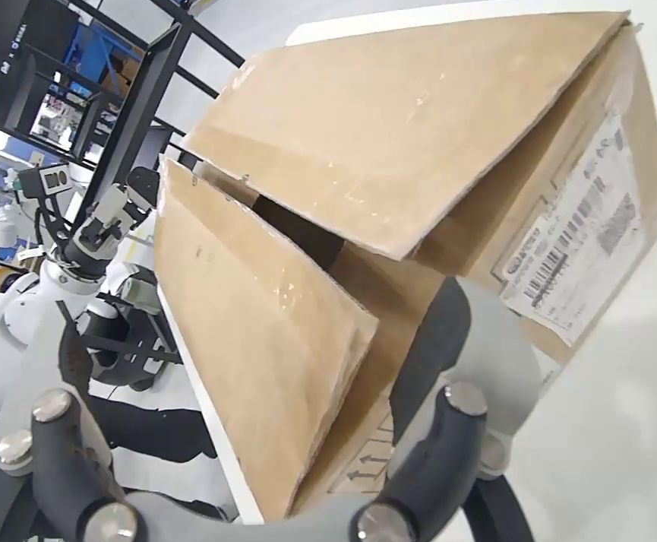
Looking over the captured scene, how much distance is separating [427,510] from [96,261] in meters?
0.444

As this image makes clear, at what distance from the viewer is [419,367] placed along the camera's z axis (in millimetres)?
95

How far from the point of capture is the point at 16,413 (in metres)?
0.071

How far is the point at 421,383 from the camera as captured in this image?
0.090m

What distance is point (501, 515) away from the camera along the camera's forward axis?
8.0 centimetres

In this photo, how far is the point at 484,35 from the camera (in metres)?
0.181

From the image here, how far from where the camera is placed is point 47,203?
0.393 metres

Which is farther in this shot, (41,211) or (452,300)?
(41,211)

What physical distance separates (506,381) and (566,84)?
122 mm

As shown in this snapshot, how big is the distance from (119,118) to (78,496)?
43.19 inches

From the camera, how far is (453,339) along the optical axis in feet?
0.292

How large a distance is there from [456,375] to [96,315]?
5.025ft

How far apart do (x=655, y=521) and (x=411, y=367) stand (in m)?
0.216

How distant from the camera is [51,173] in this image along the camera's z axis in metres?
0.385

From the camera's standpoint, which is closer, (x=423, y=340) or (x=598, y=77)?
(x=423, y=340)

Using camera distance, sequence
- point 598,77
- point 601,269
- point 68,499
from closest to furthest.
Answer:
point 68,499, point 598,77, point 601,269

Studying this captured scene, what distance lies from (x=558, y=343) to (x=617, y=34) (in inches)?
6.16

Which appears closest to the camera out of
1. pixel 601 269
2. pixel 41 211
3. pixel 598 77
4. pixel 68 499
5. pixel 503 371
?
pixel 68 499

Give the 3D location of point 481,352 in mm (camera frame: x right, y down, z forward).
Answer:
(32, 18, 84)

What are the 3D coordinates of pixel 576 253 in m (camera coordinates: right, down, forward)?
(0.119, -0.008, 0.194)

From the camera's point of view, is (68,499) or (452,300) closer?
(68,499)

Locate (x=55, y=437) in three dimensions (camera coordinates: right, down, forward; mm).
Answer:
(-51, 32, 62)

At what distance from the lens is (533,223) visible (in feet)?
0.533
